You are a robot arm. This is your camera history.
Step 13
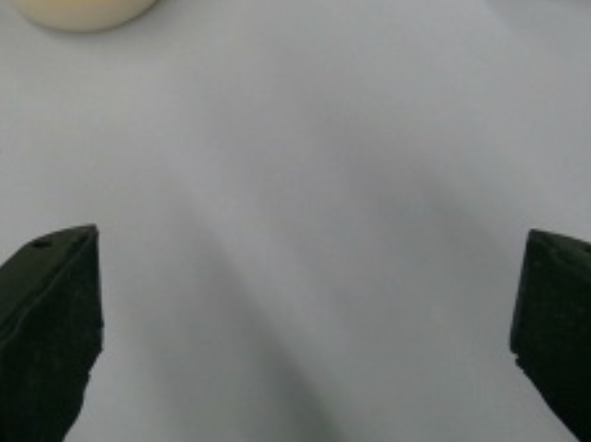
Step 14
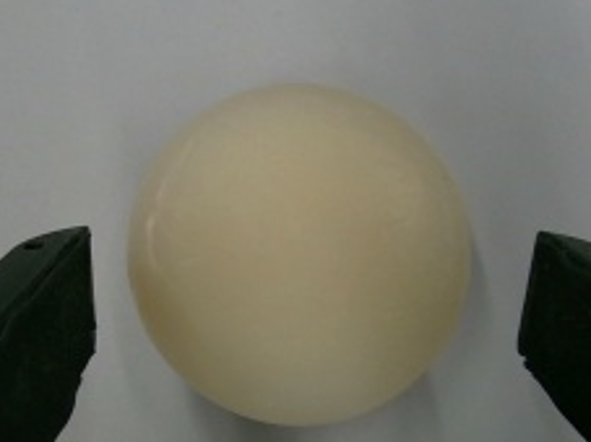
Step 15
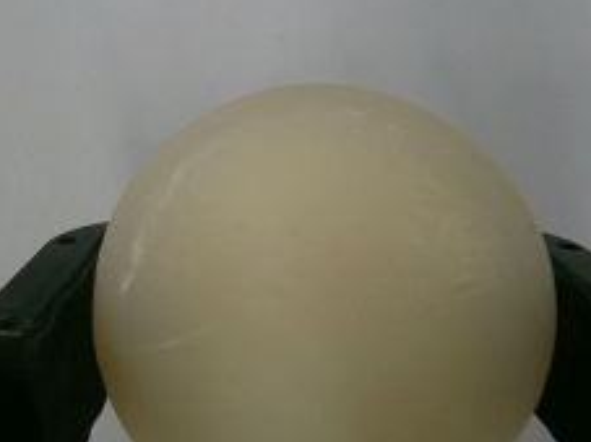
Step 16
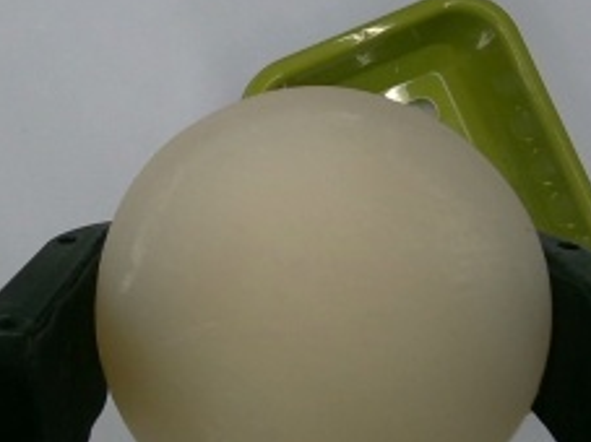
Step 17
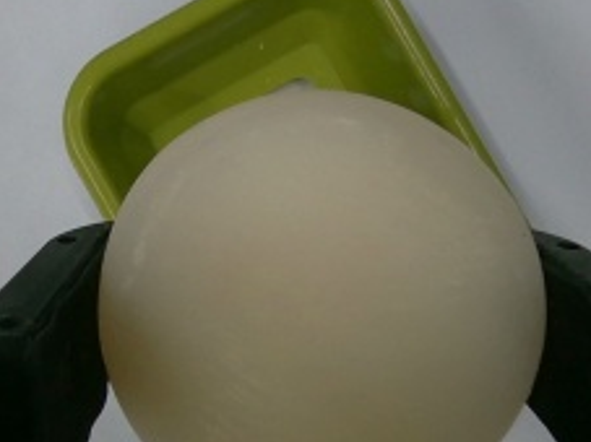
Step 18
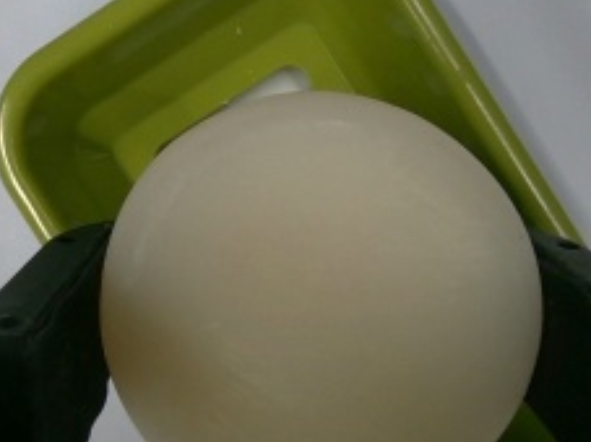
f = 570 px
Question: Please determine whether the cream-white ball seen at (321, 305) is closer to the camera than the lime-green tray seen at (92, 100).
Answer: Yep.

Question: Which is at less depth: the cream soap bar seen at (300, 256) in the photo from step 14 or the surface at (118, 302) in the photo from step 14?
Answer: The cream soap bar seen at (300, 256) in the photo from step 14.

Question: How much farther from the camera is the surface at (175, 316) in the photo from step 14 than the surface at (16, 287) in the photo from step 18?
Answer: 3.0 cm.

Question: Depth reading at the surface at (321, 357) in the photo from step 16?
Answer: About 7.3 cm.

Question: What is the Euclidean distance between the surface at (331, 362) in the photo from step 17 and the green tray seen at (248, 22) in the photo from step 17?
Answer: About 10.9 cm.

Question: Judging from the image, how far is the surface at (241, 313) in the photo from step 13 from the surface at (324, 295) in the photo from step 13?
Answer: About 2.4 cm.

